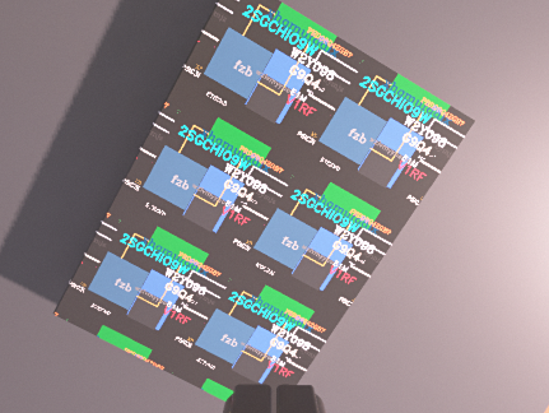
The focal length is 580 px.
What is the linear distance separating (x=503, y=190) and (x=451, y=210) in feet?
0.100

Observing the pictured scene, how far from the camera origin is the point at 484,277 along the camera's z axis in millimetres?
341

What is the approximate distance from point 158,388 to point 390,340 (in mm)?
145

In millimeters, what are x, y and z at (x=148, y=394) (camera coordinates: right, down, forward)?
(-78, 117, 359)

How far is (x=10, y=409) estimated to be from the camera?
36.1 cm

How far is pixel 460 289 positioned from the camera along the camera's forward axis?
13.52 inches

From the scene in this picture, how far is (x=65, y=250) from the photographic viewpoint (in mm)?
333

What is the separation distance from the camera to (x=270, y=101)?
0.915 ft

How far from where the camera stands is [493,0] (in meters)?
0.300

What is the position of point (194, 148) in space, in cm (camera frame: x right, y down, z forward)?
(-3.9, -2.8, 28.5)

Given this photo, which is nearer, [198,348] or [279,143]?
[279,143]

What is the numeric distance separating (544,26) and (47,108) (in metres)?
0.265

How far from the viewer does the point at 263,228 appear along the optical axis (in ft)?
0.972

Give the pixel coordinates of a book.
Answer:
[259, 199]

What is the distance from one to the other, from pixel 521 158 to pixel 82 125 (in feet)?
0.790

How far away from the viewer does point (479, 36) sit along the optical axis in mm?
305
